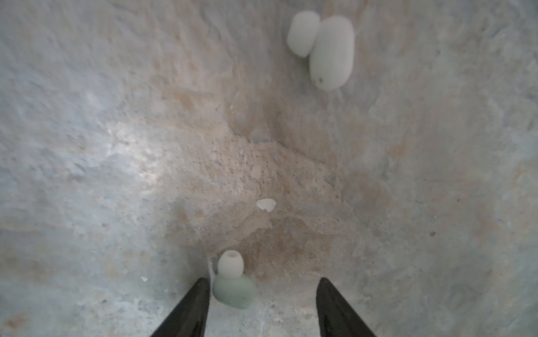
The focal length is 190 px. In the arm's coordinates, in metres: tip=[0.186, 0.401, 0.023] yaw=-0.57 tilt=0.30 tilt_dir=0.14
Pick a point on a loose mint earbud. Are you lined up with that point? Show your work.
Loose mint earbud: pixel (233, 288)
Going straight down, the gripper lands at: (258, 274)
Gap right in the image: about -0.014 m
Gap up in the image: about 0.000 m
Image right, in the arm's axes = (cos(yaw), sin(yaw)) = (cos(-0.57), sin(-0.57)) = (0.842, -0.540)
Image up, in the arm's axes = (-sin(yaw), cos(yaw)) = (0.540, 0.842)
Move = gap right * image right + gap up * image up = -0.014 * (0.842, -0.540) + 0.000 * (0.540, 0.842) = (-0.012, 0.008) m
Goal = tip + move = (0.186, 0.401) + (-0.012, 0.008) = (0.174, 0.409) m
Distance to move = sqrt((-0.012)^2 + 0.008^2) = 0.014 m
Lined up (within 0.02 m)? 0.014 < 0.02, so yes
